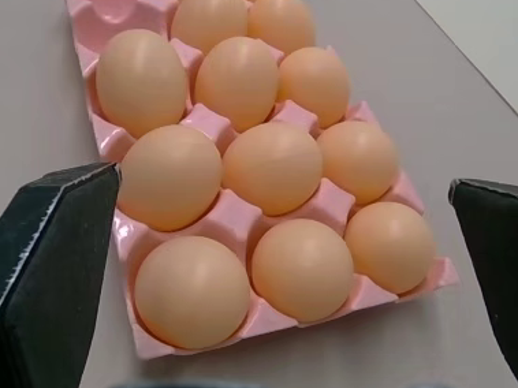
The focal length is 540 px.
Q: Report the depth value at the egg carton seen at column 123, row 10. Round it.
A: approximately 0.31 metres
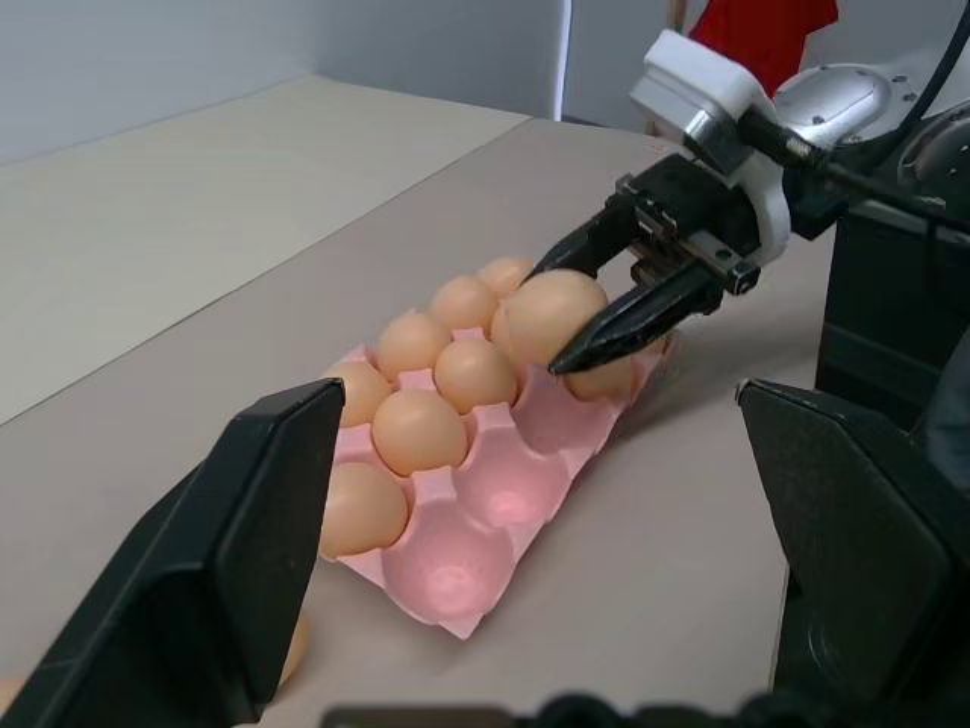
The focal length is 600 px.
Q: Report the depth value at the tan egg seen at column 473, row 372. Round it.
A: approximately 0.28 metres
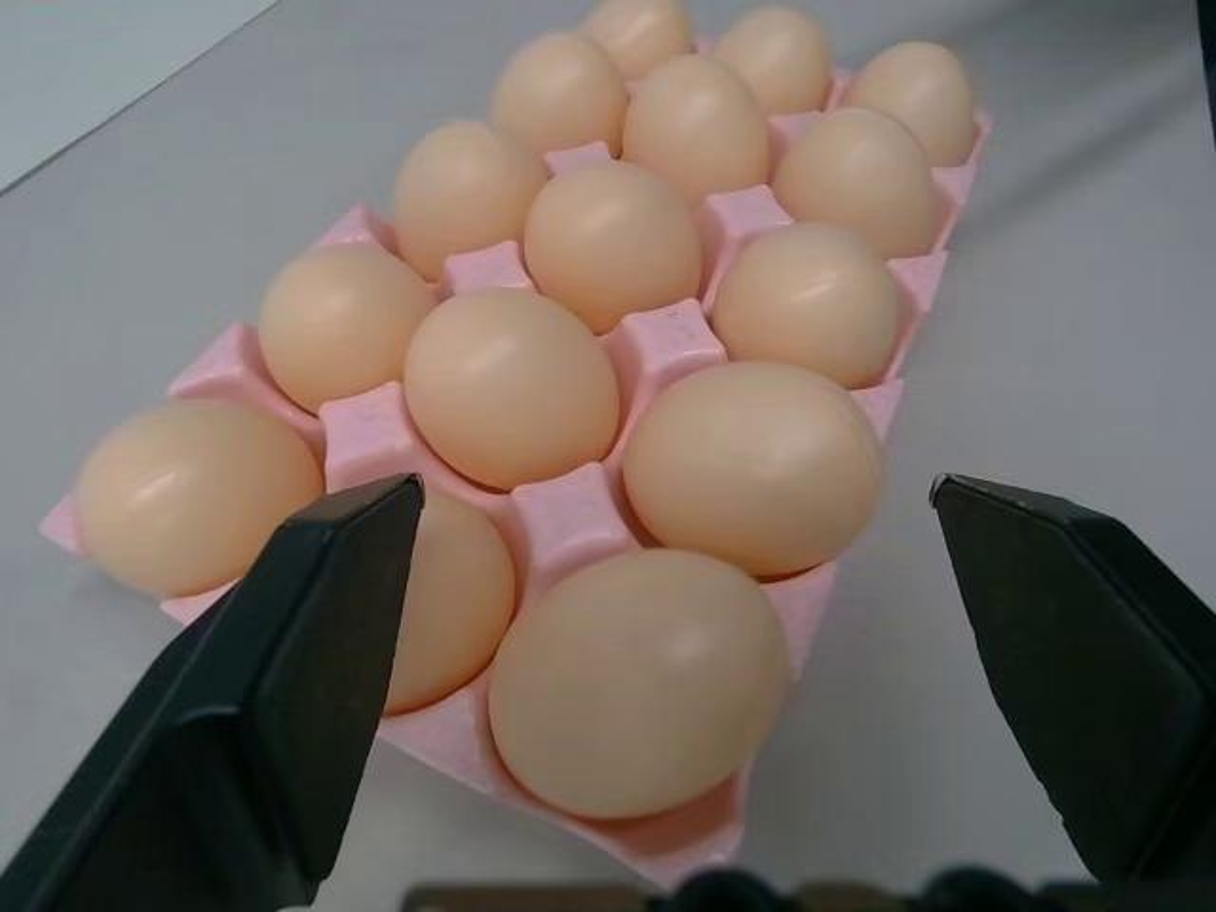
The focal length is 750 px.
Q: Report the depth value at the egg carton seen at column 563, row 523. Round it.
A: approximately 0.13 metres
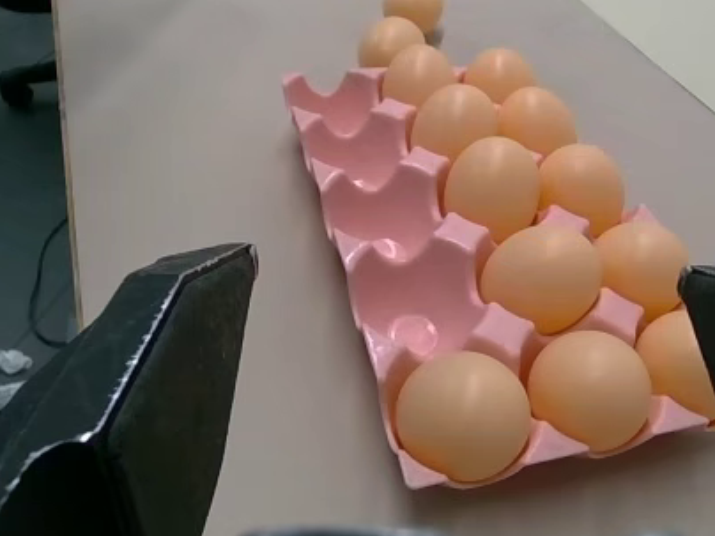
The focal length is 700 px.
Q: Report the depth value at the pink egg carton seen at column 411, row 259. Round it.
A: approximately 0.26 metres
